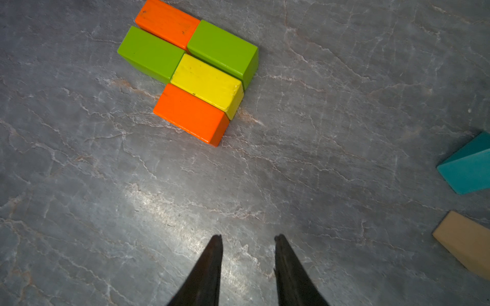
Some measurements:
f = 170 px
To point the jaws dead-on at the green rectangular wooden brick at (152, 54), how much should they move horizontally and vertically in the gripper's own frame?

9.0 cm to the left, 9.0 cm up.

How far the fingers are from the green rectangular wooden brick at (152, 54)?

17.4 cm.

